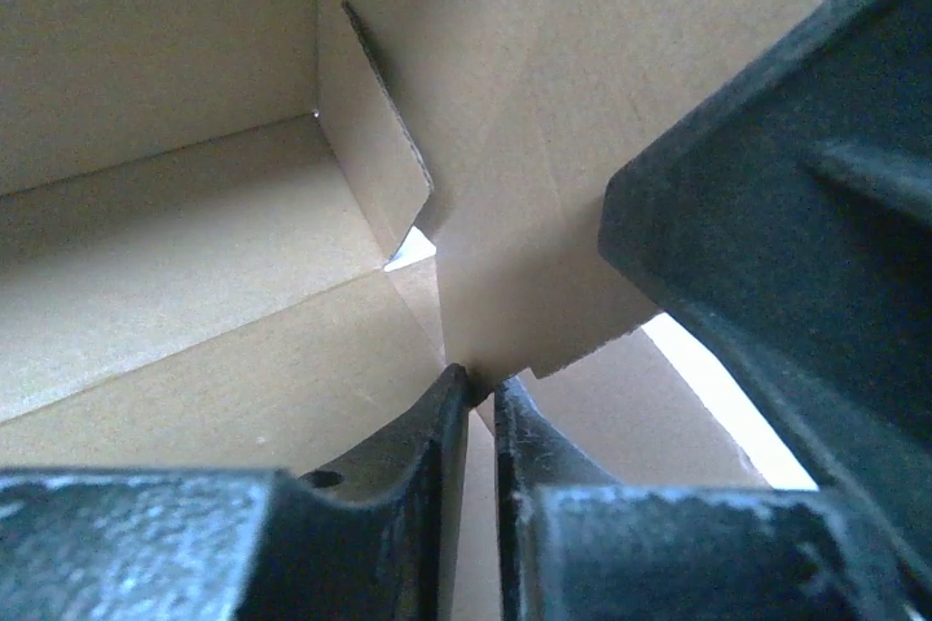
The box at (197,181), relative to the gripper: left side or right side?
left
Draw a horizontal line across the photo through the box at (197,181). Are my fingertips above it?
no
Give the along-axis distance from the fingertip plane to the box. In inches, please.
1.6
